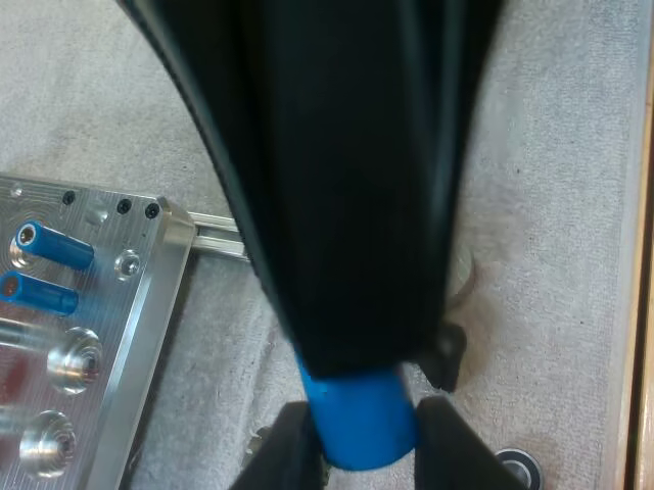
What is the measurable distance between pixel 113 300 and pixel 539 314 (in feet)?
0.81

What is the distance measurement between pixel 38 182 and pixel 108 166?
0.06 m

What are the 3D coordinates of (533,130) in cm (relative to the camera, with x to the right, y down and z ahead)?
(11.8, -7.7, 38.0)

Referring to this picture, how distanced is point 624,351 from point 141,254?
27.9 cm

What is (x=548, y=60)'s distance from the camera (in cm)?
38.9

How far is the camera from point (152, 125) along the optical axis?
467 millimetres

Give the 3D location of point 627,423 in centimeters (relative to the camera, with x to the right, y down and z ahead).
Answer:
(15.0, 8.7, 32.6)

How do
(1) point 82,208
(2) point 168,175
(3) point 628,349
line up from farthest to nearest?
(2) point 168,175 → (1) point 82,208 → (3) point 628,349

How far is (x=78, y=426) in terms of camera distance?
362mm

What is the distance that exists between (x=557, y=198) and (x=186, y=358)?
0.25m

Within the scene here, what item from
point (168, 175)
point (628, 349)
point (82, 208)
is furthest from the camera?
point (168, 175)

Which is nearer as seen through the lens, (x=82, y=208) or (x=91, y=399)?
(x=91, y=399)

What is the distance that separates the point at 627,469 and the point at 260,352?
0.22 metres

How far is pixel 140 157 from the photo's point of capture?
18.19 inches

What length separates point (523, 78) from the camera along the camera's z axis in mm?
391

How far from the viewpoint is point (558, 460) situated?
331 mm

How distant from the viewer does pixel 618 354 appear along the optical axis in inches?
13.20

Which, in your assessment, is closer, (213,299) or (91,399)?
(91,399)

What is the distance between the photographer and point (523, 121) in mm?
384

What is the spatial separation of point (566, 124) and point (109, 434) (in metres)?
0.33

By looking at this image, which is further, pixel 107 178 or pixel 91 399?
pixel 107 178

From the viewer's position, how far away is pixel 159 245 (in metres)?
0.38

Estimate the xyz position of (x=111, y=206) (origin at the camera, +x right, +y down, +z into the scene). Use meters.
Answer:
(-0.142, -0.031, 0.390)
